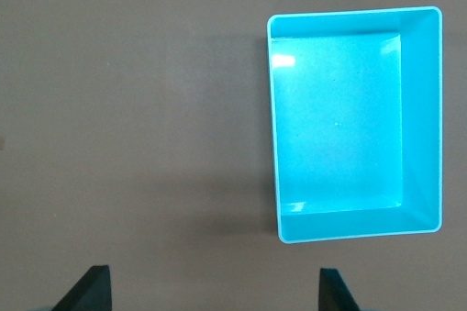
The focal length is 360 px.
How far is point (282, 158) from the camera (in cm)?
60.1
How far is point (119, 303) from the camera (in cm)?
61.9
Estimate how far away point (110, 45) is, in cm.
57.2
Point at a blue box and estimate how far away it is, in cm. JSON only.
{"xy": [356, 75], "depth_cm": 58.9}
